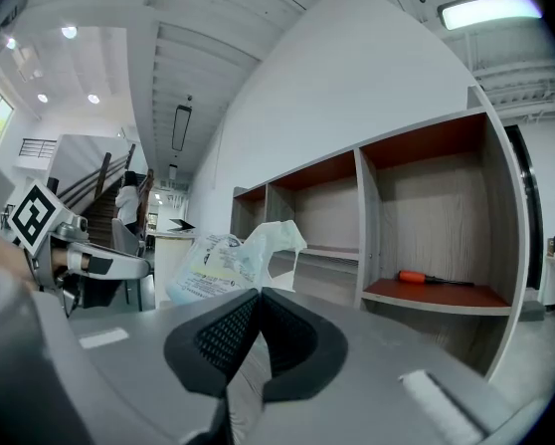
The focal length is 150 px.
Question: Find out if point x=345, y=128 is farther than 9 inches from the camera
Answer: yes

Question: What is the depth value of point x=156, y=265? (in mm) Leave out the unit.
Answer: 908

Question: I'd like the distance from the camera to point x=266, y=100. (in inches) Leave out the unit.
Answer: 34

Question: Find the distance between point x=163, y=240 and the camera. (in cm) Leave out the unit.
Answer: 94

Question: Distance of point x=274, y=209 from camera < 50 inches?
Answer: yes

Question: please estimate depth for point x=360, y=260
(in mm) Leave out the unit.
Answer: 247

